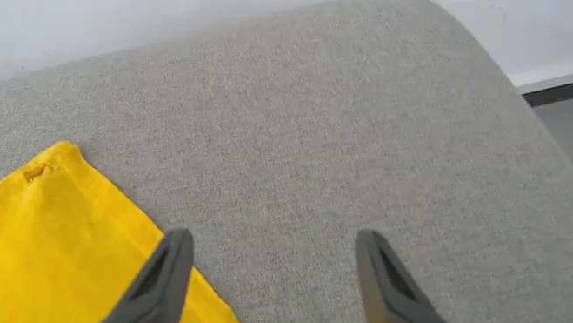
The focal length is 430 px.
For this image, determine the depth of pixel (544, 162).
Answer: about 28.1 centimeters
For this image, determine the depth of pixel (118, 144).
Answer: about 30.3 centimeters
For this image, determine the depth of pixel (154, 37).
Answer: about 50.3 centimeters
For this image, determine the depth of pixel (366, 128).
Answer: about 29.6 centimeters
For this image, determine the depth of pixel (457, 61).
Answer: about 34.5 centimeters
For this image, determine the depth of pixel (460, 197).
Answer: about 26.1 centimeters
